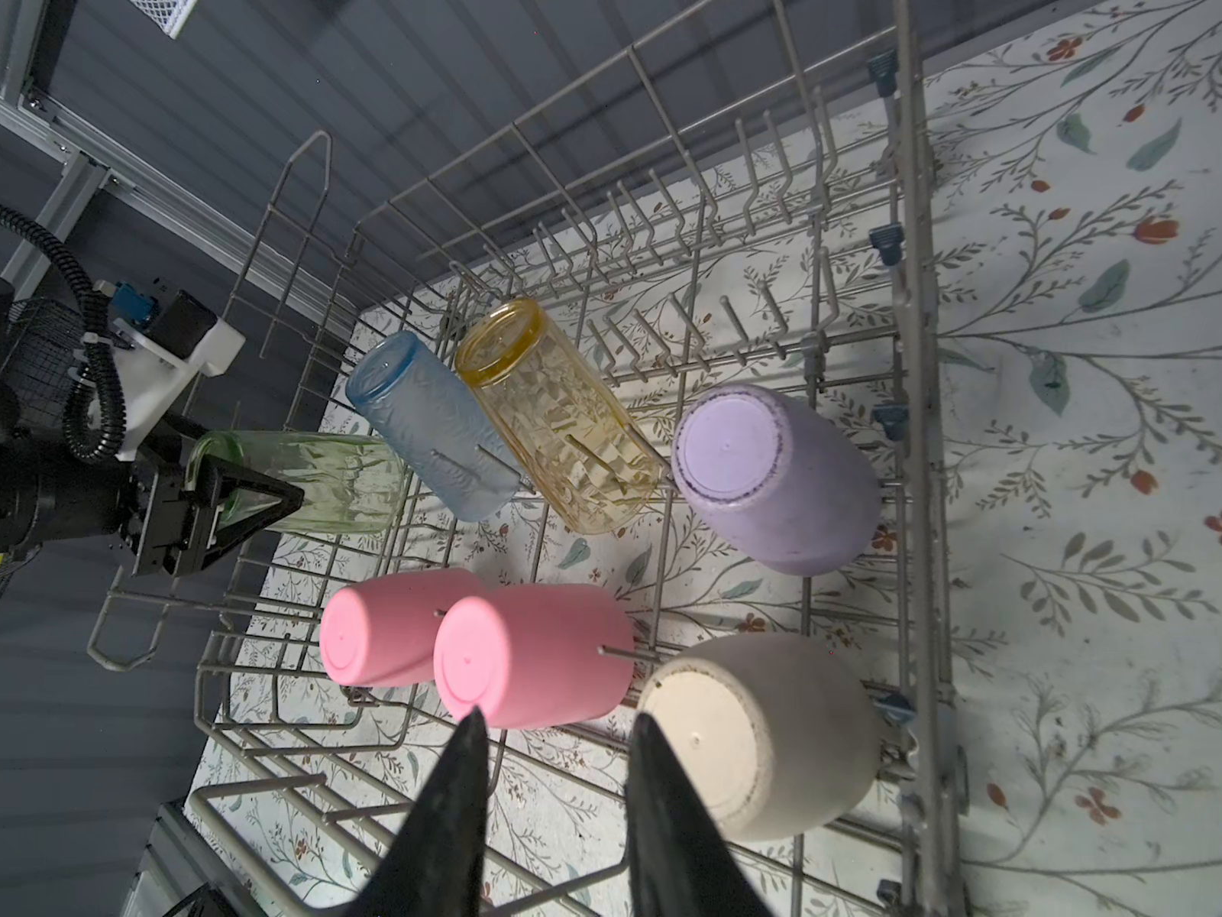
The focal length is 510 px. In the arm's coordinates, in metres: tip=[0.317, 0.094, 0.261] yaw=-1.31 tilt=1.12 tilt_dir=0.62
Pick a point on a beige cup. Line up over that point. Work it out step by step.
Beige cup: pixel (759, 704)
Going straight down, the gripper lands at: (751, 759)
Offset right in the picture ≈ 0.005 m
Offset up in the picture ≈ 0.014 m
Picture right, in the arm's axes = (cos(yaw), sin(yaw)) = (cos(-1.31), sin(-1.31)) = (0.258, -0.966)
Picture up, in the arm's axes = (-sin(yaw), cos(yaw)) = (0.966, 0.258)
Move = offset right * picture right + offset up * picture up = 0.005 * (0.258, -0.966) + 0.014 * (0.966, 0.258) = (0.015, -0.001) m
Target = tip + move = (0.317, 0.094) + (0.015, -0.001) = (0.332, 0.093) m
Distance to move = sqrt(0.015^2 + (-0.001)^2) = 0.015 m
Lined up already (within 0.02 m)? 0.015 < 0.02, so yes
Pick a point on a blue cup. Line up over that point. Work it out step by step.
Blue cup: pixel (412, 399)
Going straight down, the gripper lands at: (751, 759)
Offset right in the picture ≈ -0.198 m
Offset up in the picture ≈ 0.209 m
Picture right, in the arm's axes = (cos(yaw), sin(yaw)) = (cos(-1.31), sin(-1.31)) = (0.258, -0.966)
Picture up, in the arm's axes = (-sin(yaw), cos(yaw)) = (0.966, 0.258)
Move = offset right * picture right + offset up * picture up = -0.198 * (0.258, -0.966) + 0.209 * (0.966, 0.258) = (0.151, 0.245) m
Target = tip + move = (0.317, 0.094) + (0.151, 0.245) = (0.468, 0.339) m
Distance to move = sqrt(0.151^2 + 0.245^2) = 0.288 m
Lined up already (within 0.02 m)? 0.288 >= 0.02, so no
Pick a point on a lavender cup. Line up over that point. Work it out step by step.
Lavender cup: pixel (774, 475)
Going straight down, the gripper lands at: (751, 759)
Offset right in the picture ≈ 0.026 m
Offset up in the picture ≈ 0.089 m
Picture right, in the arm's axes = (cos(yaw), sin(yaw)) = (cos(-1.31), sin(-1.31)) = (0.258, -0.966)
Picture up, in the arm's axes = (-sin(yaw), cos(yaw)) = (0.966, 0.258)
Move = offset right * picture right + offset up * picture up = 0.026 * (0.258, -0.966) + 0.089 * (0.966, 0.258) = (0.093, -0.002) m
Target = tip + move = (0.317, 0.094) + (0.093, -0.002) = (0.410, 0.092) m
Distance to move = sqrt(0.093^2 + (-0.002)^2) = 0.093 m
Lined up already (within 0.02 m)? 0.093 >= 0.02, so no
